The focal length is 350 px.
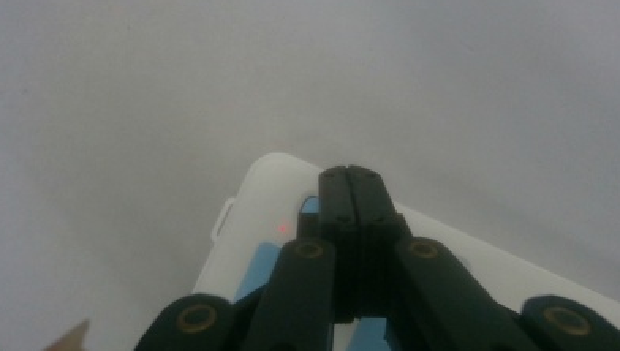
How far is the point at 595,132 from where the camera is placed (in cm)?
14.3

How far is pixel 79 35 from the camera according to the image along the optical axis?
163mm

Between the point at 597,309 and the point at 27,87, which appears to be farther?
the point at 27,87

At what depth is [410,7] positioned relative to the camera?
152mm

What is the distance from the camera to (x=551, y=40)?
14.7 centimetres

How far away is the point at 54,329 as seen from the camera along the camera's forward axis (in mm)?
155

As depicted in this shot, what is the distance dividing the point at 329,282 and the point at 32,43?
188mm

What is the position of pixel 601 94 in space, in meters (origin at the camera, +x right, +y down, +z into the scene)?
(0.126, -0.035, 0.144)

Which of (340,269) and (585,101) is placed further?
(585,101)

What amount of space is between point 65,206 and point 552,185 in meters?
0.215

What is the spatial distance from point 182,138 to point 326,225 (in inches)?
4.05

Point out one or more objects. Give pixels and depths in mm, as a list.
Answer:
- power strip (253, 211): 123 mm
- small red light (283, 226): 121 mm

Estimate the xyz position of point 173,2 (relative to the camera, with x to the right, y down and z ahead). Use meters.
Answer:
(-0.064, -0.081, 0.160)

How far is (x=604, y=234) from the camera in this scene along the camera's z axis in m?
0.141

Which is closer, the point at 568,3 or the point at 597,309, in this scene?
the point at 597,309

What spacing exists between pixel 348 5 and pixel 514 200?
0.112 metres

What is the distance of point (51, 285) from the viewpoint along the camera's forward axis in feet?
0.511

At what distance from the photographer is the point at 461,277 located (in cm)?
6.2
